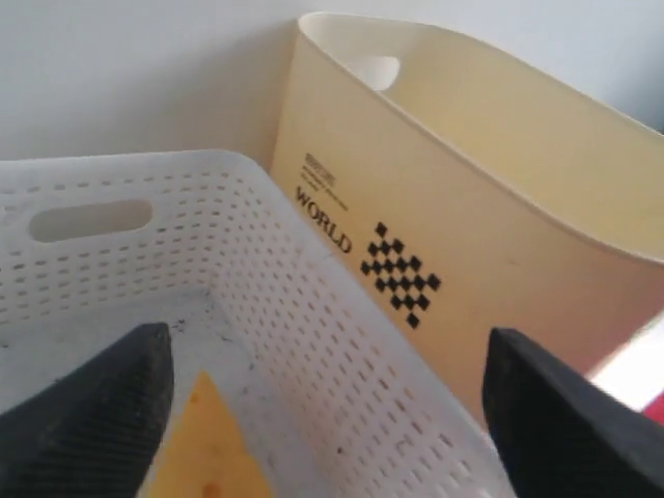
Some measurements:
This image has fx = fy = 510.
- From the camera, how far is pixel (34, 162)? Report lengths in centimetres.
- Roughly 22.2 centimetres.
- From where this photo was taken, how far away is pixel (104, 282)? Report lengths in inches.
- Roughly 10.6 inches.
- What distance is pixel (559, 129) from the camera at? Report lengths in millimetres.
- Roughly 340 millimetres.
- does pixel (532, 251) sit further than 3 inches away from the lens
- Yep.
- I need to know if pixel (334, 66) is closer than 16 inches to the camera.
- Yep.
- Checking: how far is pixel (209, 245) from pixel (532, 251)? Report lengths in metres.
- Roughly 0.177 metres.
